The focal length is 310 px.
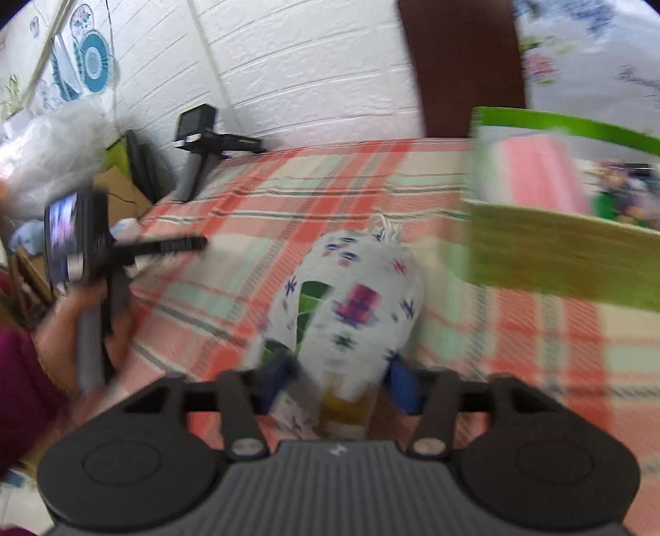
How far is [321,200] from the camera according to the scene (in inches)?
14.41

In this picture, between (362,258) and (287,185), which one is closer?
(362,258)

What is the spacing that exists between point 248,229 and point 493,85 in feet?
1.297

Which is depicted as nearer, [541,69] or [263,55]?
[541,69]

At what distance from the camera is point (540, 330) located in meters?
0.174

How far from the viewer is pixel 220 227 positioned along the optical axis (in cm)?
38.5

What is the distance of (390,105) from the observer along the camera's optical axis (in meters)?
0.432

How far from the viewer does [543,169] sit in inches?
7.85

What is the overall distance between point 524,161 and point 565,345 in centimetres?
15.7

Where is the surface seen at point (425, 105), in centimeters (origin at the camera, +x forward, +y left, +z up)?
(40.1, -13.3, 27.7)

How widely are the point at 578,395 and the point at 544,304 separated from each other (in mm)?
73

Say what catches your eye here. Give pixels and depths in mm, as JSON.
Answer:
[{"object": "green box", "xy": [556, 251], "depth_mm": 157}, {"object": "white fabric pouch", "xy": [351, 297], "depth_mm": 133}, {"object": "plaid tablecloth", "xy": [288, 198], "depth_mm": 393}]

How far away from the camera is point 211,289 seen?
0.297m

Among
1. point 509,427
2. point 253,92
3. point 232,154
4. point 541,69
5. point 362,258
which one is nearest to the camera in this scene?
point 509,427

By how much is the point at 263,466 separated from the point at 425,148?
468 mm

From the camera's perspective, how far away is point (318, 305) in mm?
132

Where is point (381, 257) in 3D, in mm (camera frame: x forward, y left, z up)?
(149, -21, 14)

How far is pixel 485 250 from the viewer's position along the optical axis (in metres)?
0.185
